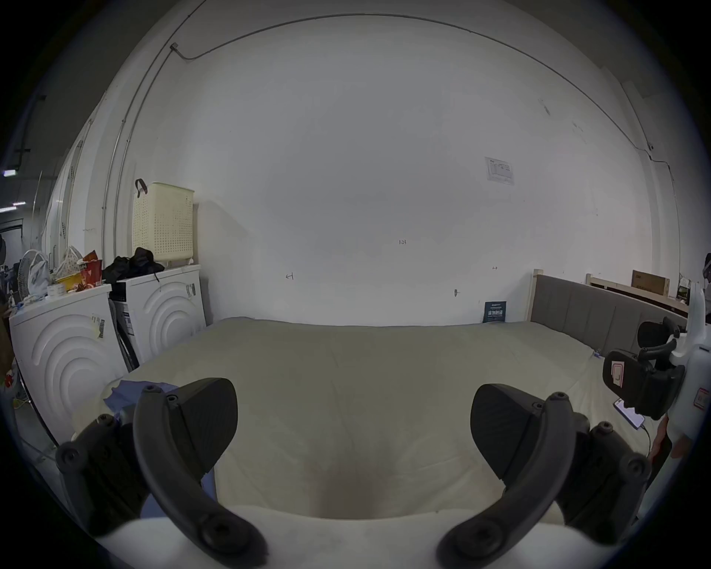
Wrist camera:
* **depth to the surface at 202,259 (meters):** 1.170
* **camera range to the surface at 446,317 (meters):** 1.172
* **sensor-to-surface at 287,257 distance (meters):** 1.149
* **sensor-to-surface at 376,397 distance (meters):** 0.541
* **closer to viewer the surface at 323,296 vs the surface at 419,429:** surface at 419,429
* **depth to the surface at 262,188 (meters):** 1.086
